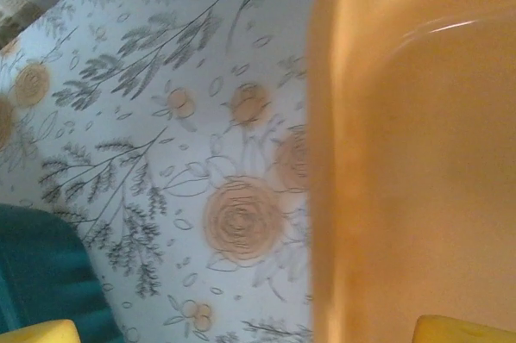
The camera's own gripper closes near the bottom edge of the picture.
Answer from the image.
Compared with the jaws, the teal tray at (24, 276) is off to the left.
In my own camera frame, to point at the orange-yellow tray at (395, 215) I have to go up.
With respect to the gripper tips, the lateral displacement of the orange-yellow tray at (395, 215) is 60 mm to the right.
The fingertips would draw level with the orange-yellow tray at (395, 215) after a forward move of 50 mm.
